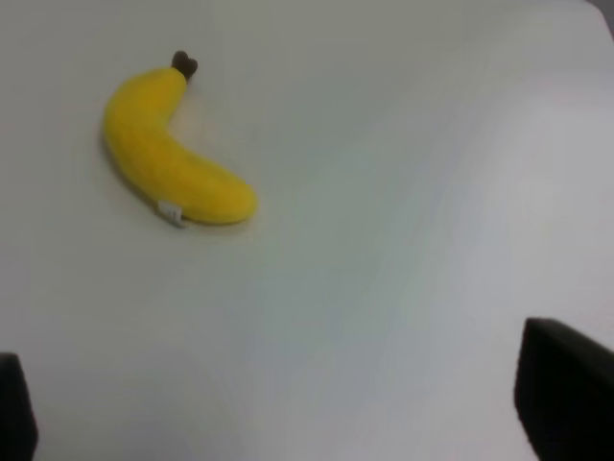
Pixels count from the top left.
**The spot at (420, 318) is how far from the camera (m)? Answer in JSON.**
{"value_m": 0.401}

**Please report the distance between the lens and the spot at (327, 169). Give it in m. Answer in JSON.**
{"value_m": 0.472}

**How far from the camera would you say the spot at (274, 333) is (m)? Answer in JSON.**
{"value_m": 0.390}

**What's the depth to the spot at (11, 305) (m)? Answer in JSON.**
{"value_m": 0.392}

